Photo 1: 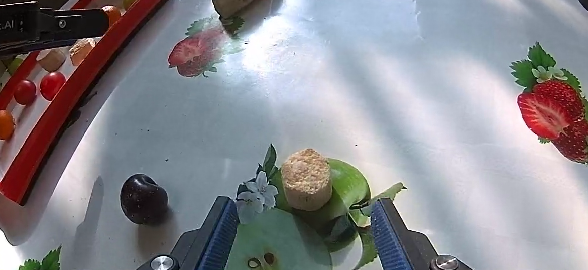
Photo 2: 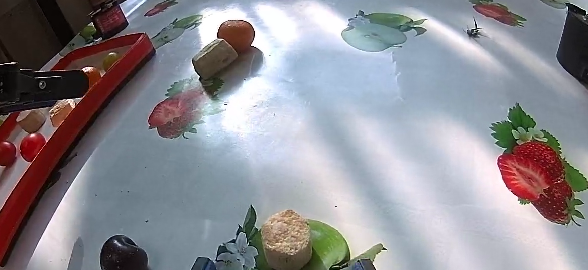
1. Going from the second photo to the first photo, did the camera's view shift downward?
Yes.
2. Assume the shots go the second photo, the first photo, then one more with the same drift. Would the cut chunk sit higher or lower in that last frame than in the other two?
Higher.
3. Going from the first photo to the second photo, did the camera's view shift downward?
No.
